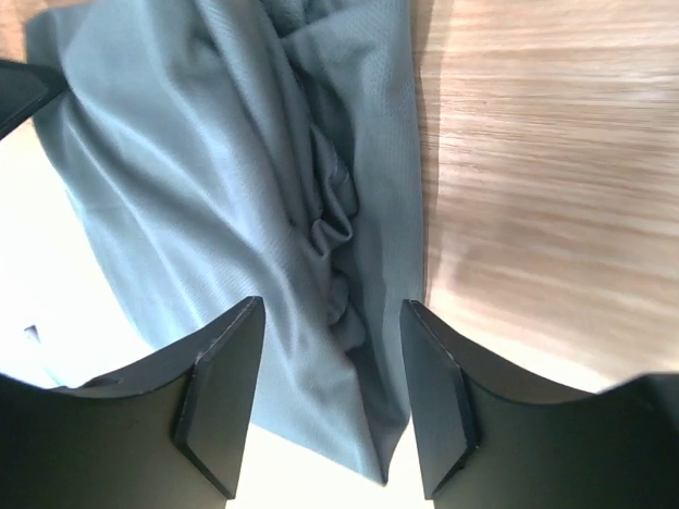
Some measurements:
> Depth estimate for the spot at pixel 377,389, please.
18.2 cm
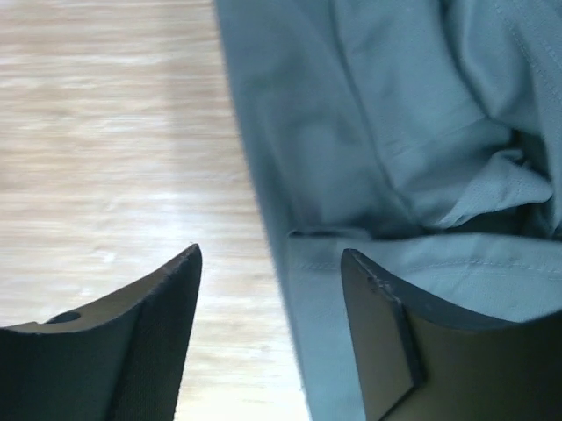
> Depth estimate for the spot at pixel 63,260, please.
21.4 cm
